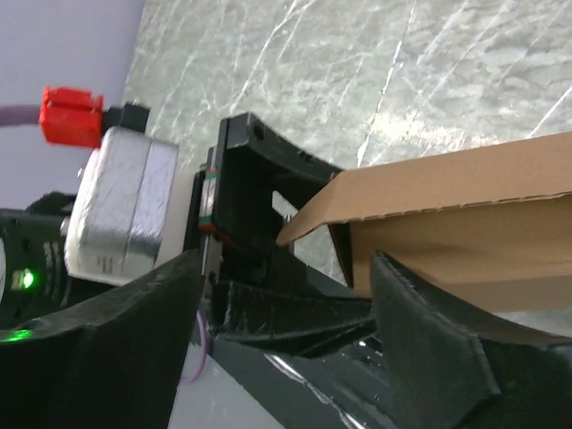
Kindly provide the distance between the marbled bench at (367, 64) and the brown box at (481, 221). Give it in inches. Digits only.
9.1
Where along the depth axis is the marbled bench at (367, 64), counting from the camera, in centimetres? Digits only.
33.2
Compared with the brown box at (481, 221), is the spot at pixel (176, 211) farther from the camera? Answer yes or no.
Yes.
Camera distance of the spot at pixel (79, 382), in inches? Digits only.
2.8
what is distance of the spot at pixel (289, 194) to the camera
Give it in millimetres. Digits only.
220
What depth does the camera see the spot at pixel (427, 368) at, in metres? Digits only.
0.085
